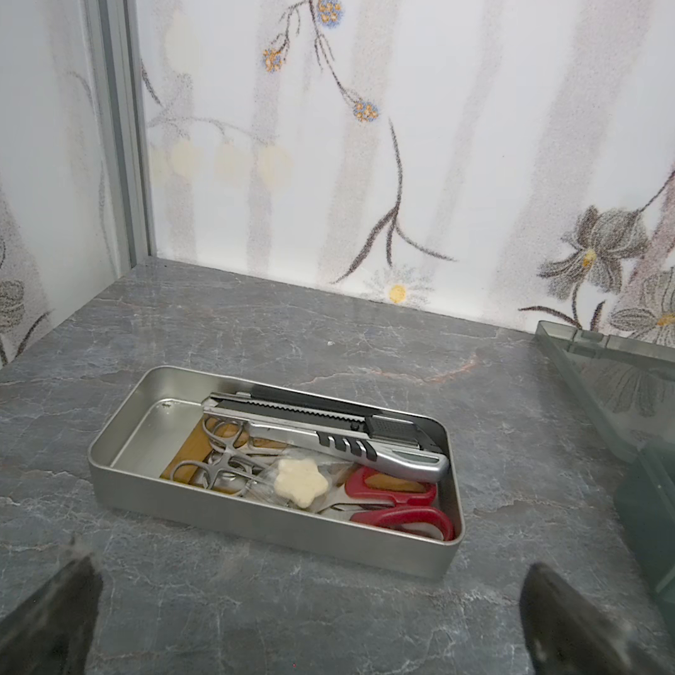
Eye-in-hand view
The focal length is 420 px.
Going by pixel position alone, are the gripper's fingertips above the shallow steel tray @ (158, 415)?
No
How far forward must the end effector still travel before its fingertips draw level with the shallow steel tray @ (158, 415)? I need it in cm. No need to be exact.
Roughly 16 cm
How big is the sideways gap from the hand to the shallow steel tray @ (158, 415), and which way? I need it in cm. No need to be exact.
9 cm left
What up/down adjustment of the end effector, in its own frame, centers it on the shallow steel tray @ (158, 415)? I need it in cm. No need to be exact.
8 cm down
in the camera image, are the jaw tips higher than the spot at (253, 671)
Yes
